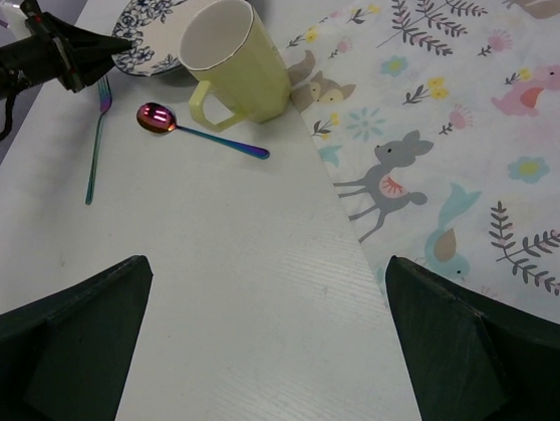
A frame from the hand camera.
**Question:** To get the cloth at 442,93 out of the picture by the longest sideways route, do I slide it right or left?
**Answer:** left

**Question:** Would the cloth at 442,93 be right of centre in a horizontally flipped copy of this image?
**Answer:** no

